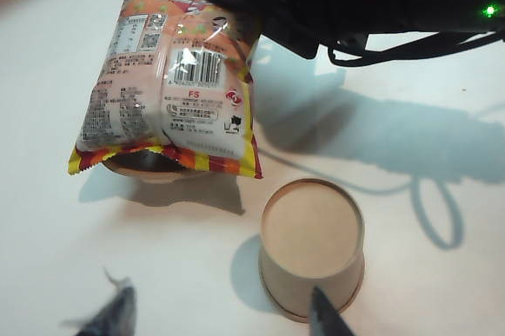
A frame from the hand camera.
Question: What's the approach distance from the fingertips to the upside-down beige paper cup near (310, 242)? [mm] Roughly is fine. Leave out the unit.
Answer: 85

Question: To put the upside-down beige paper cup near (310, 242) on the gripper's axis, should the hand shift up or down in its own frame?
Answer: down

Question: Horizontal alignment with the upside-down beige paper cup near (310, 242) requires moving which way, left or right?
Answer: right

